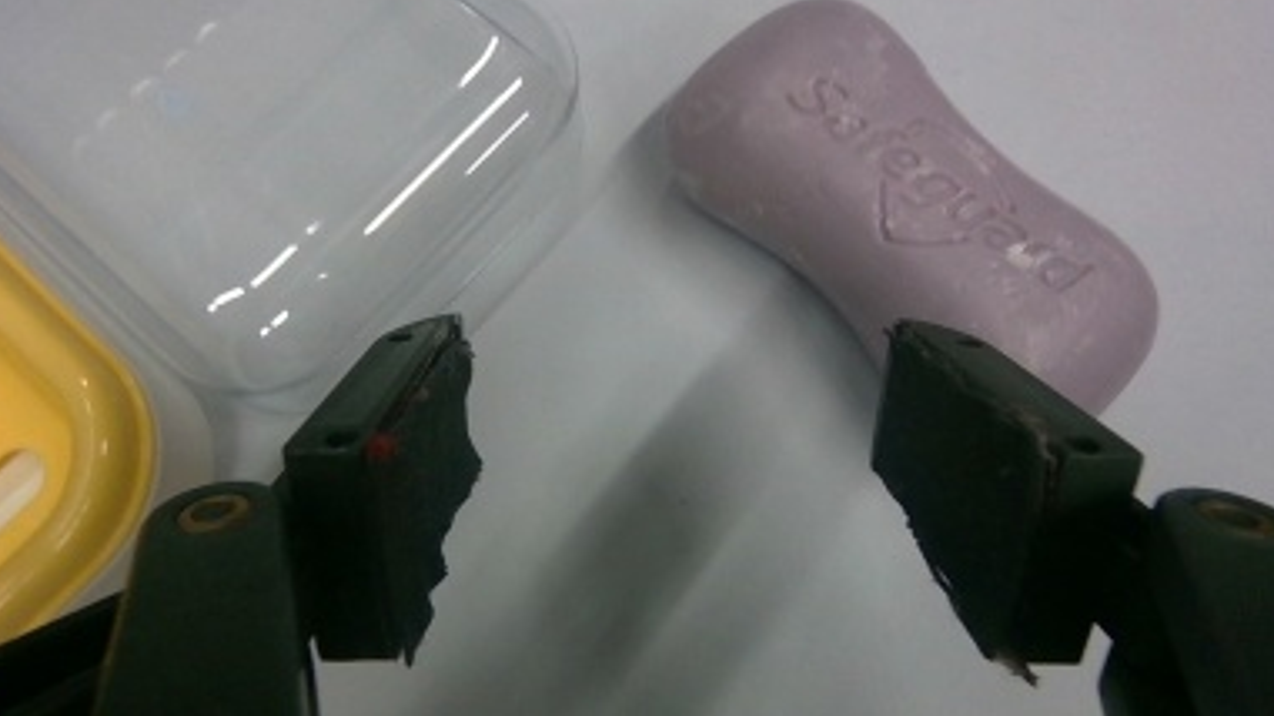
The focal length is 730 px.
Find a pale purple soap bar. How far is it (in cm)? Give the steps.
Location: (830, 155)
Opposite edges: (722, 51), (1107, 404)
Span in the image = sqrt((1107 - 722)^2 + (404 - 51)^2) = 522 px
Actual span ≈ 8.9 cm
Depth = focal length * actual span / span in the image = 730 * 8.9 / 522 = 12.4 cm
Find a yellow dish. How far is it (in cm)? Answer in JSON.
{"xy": [25, 413], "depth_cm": 13.0}
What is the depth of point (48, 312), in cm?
10.9
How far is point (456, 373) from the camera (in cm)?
9.1
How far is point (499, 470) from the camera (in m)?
0.140
